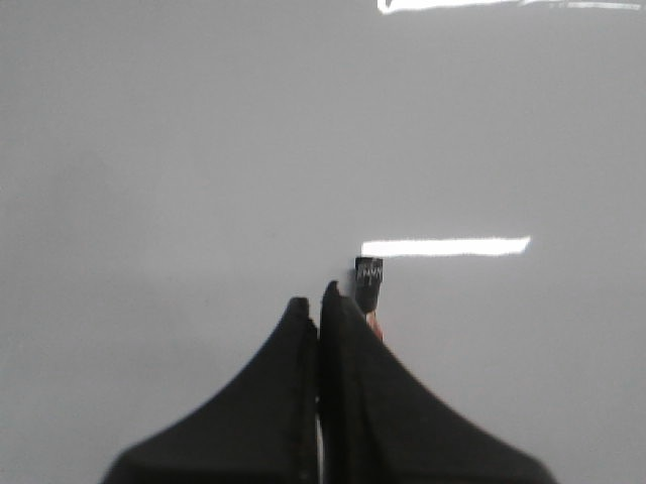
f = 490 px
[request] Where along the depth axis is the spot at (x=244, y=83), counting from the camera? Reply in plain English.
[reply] Its depth is about 42.6 cm.
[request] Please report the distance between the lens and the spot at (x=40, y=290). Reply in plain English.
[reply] Roughly 41.1 cm from the viewpoint.
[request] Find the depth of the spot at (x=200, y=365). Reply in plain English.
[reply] Estimated at 40.6 cm.
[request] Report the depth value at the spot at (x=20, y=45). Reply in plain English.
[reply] About 42.8 cm.
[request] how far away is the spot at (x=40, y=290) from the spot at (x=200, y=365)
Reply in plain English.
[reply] Roughly 14.5 cm.
